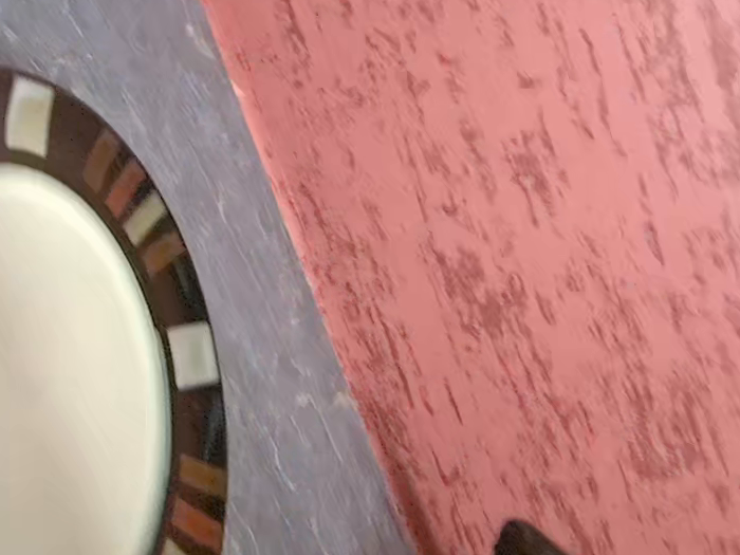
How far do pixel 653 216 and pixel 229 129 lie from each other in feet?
0.911

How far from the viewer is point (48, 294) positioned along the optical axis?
0.834 ft

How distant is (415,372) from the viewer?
625 mm

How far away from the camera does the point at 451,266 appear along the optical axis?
58.0 centimetres

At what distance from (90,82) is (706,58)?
370 millimetres

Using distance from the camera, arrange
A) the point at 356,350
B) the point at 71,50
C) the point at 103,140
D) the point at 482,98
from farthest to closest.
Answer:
the point at 356,350
the point at 482,98
the point at 71,50
the point at 103,140

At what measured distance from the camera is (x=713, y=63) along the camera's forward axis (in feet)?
1.636

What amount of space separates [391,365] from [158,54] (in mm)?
318

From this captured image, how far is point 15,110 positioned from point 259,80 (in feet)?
1.034

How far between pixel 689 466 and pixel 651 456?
0.022 meters

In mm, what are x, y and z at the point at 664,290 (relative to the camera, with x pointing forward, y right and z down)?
(563, 179, 2)

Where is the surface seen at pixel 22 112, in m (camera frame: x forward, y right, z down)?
(0.241, -0.128, -0.056)

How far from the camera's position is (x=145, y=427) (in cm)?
30.3

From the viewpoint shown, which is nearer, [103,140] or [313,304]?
[103,140]

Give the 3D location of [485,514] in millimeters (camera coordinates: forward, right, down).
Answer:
(669, 78, 173)

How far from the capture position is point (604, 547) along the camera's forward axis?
0.659 m

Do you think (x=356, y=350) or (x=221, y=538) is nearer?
(x=221, y=538)

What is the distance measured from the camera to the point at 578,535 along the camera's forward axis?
66.0 centimetres

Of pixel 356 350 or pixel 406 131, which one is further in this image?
pixel 356 350

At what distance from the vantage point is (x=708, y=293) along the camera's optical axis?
0.560 metres

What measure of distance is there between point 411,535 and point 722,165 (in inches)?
13.93

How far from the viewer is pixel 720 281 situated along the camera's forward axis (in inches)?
21.86

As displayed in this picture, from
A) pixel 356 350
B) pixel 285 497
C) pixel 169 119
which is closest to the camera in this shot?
pixel 169 119
